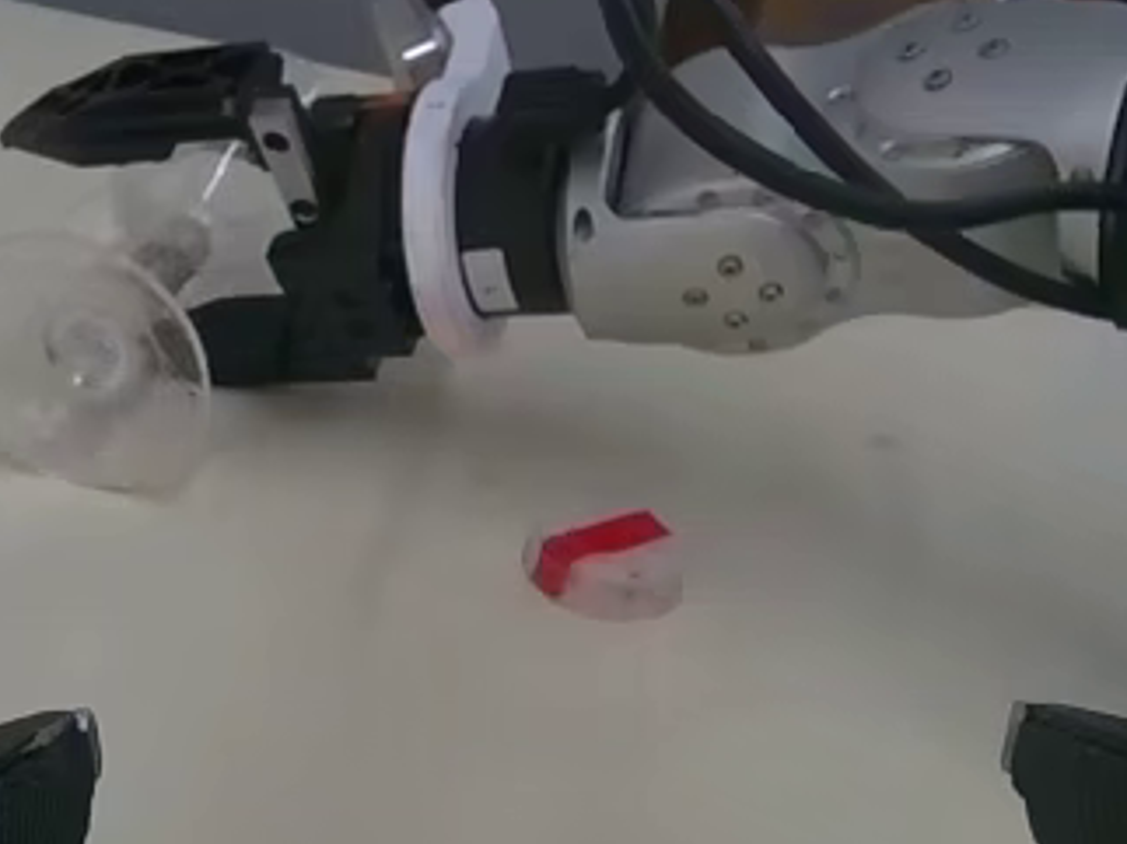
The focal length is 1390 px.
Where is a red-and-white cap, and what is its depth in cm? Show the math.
Location: (600, 562)
Endpoints: (592, 524), (621, 621)
Span in the image = √((621 − 592)² + (621 − 524)²) = 101 px
Real span ≈ 2.5 cm
Depth = focal length × real span ÷ span in the image = 1390 × 2.5 ÷ 101 = 34.4 cm
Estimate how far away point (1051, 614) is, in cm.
34.9
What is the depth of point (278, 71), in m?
0.325
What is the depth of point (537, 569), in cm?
33.0
